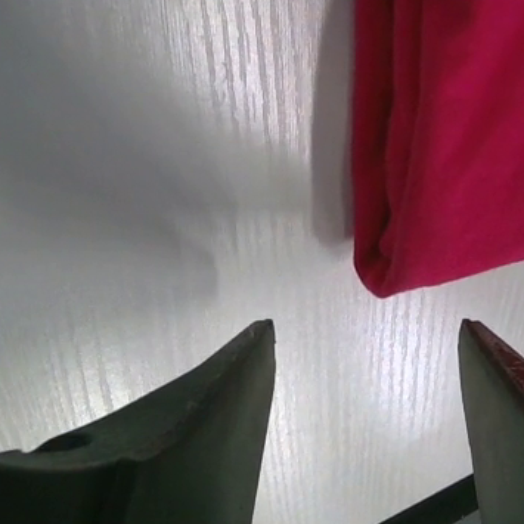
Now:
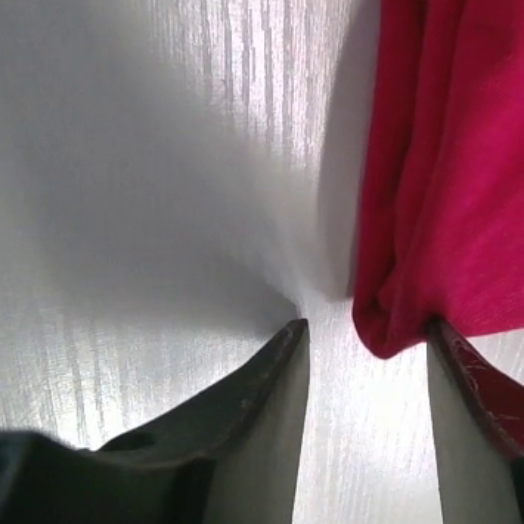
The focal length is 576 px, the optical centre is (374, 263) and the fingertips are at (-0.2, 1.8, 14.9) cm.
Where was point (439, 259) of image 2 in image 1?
[428, 205]
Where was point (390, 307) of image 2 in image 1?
[390, 255]
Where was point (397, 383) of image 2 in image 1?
[399, 324]
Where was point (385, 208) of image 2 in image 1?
[376, 163]
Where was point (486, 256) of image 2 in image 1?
[469, 198]
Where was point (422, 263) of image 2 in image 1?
[414, 211]
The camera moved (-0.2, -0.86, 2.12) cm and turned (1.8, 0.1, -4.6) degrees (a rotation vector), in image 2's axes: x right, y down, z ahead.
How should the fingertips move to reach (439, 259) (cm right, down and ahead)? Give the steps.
Match in image 1: (428, 205)
Lens distortion: small
Corrected for the turn = (428, 205) rotated by (-1.8, -0.1, 4.6) degrees = (431, 228)
Parallax in y = 228 - 259 = -31 px
Pixels from centre = 228 - 263 = -35 px
Depth = (focal length * move down - pixels from centre * move ahead) / parallax = (576 * (-0.86) - (-35) * 2.12) / (-31) = (-495.36 - (-74.2)) / (-31) = -421.16 / (-31) = 13.6 cm
Right of the camera = (x - centre x) * depth / focal length = (439 - 374) * 13.6 / 576 = 1.5 cm
Down from the camera = (y - centre y) * depth / focal length = (259 - 263) * 13.6 / 576 = -0.1 cm
Offset = (right, down, depth) - fingertips = (1.5, -0.1, 13.6) - (-0.2, 1.8, 14.9) = (1.7, -1.9, -1.3) cm
Between the fingers? no
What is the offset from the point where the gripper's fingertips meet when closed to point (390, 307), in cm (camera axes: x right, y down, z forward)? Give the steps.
Match in image 1: (390, 255)
Lens distortion: small
Corrected for the turn = (390, 255) rotated by (-1.8, -0.1, 4.6) degrees = (389, 274)
Parallax in y = 274 - 307 = -33 px
Pixels from centre = 274 - 263 = 11 px
Depth = (focal length * move down - pixels from centre * move ahead) / parallax = (576 * (-0.86) - 11 * 2.12) / (-33) = (-495.36 - 23.32) / (-33) = -518.68 / (-33) = 15.7 cm
Right of the camera = (x - centre x) * depth / focal length = (390 - 374) * 15.7 / 576 = 0.4 cm
Down from the camera = (y - centre y) * depth / focal length = (307 - 263) * 15.7 / 576 = 1.2 cm
Offset = (right, down, depth) - fingertips = (0.4, 1.2, 15.7) - (-0.2, 1.8, 14.9) = (0.6, -0.6, 0.8) cm
Between the fingers? maybe
